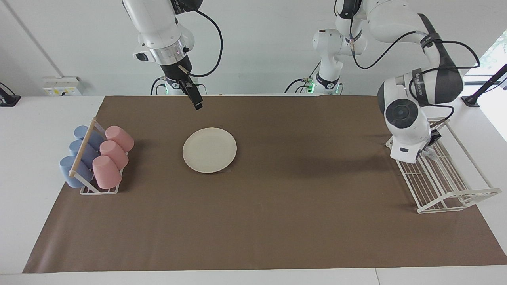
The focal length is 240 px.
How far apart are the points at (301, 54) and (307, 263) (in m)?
1.440
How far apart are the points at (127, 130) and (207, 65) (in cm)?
92.3
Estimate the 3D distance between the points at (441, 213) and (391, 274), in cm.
32.2
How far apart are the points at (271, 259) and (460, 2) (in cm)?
191.0
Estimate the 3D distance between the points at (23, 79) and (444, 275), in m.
2.734
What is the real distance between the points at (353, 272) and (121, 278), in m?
0.734
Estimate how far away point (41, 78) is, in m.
1.845
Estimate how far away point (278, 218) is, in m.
0.883
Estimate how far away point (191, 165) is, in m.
0.989
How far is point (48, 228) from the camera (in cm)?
84.2
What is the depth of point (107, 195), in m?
0.920
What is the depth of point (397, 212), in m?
0.903
